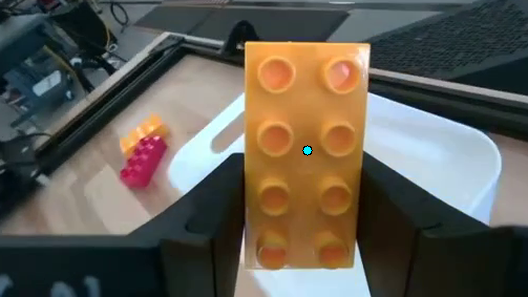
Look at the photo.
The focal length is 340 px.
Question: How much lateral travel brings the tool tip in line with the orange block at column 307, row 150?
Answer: Right by 0.2 centimeters

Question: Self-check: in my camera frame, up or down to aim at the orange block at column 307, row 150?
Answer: Up

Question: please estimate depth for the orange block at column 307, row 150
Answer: 8.9 centimeters

